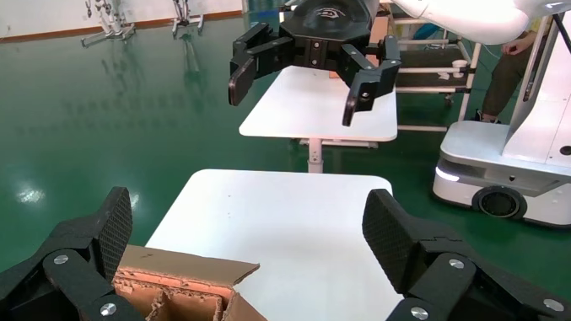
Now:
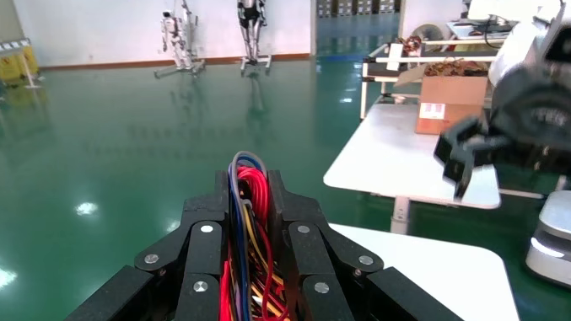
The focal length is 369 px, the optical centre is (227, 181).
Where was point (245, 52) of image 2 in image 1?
[175, 13]
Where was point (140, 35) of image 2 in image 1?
[60, 1]
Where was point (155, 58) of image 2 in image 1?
[81, 26]
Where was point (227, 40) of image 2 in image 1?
[155, 1]
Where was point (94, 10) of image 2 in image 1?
out of view
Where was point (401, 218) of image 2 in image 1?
[316, 160]
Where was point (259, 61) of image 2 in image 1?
[191, 22]
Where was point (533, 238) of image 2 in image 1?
[437, 167]
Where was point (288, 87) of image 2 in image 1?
[222, 46]
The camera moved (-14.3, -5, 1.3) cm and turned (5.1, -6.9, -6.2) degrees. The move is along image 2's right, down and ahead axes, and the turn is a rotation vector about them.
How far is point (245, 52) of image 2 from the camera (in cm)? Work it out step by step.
Match in image 1: (175, 13)
Lens distortion: small
Corrected for the turn = (175, 13) rotated by (-5.1, 6.9, 6.2) degrees = (237, 50)
Parallax in x = 237 - 245 = -8 px, too small to triangulate
Estimated depth ~ 671.2 cm
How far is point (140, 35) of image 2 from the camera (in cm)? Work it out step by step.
Match in image 1: (60, 1)
Lens distortion: small
Corrected for the turn = (60, 1) rotated by (-5.1, 6.9, 6.2) degrees = (133, 33)
Parallax in x = 133 - 140 = -7 px, too small to triangulate
Estimated depth ~ 691.8 cm
